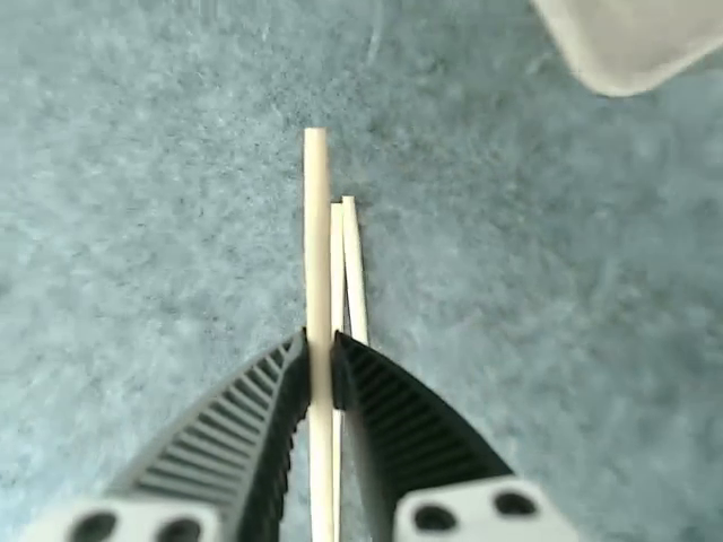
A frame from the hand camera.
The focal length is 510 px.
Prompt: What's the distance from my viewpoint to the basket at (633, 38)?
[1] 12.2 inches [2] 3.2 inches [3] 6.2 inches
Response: [3] 6.2 inches

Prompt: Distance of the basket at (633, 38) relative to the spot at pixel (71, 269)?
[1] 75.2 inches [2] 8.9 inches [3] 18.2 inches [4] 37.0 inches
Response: [2] 8.9 inches

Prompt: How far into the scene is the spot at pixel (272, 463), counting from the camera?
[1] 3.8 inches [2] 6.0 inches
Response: [1] 3.8 inches

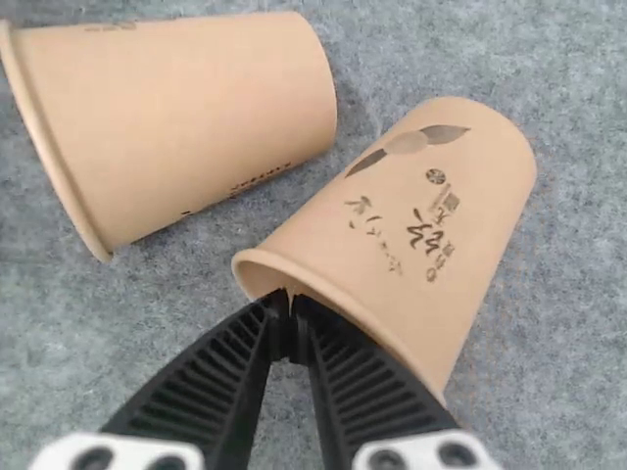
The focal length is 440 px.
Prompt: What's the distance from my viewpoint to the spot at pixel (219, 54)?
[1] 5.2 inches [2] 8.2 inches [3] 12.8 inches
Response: [1] 5.2 inches

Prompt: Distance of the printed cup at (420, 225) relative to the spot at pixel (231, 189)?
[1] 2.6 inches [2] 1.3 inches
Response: [1] 2.6 inches

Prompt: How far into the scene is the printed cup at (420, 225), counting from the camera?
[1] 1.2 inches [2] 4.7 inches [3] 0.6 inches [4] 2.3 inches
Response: [2] 4.7 inches

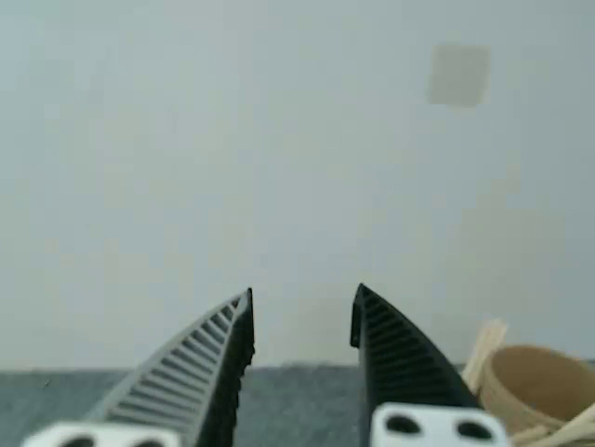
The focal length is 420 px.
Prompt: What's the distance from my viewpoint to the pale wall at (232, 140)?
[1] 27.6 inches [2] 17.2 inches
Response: [2] 17.2 inches

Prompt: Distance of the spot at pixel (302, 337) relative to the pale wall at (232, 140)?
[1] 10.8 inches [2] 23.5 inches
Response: [1] 10.8 inches

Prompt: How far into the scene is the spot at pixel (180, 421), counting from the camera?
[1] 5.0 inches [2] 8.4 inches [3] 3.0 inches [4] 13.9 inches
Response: [3] 3.0 inches

